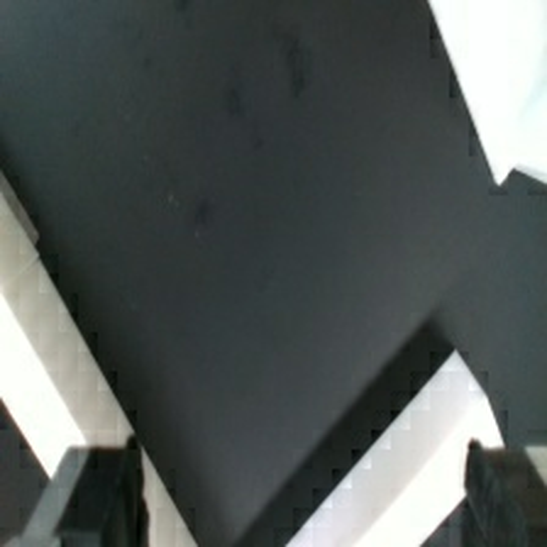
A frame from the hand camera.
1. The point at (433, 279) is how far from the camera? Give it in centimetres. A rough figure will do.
about 20cm
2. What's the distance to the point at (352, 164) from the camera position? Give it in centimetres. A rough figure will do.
about 19cm
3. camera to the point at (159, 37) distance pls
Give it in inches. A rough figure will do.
about 7in
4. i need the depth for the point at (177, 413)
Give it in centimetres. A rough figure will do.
about 21cm
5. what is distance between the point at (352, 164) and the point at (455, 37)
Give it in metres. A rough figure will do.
about 0.06m
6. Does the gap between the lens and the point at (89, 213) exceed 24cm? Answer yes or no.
no
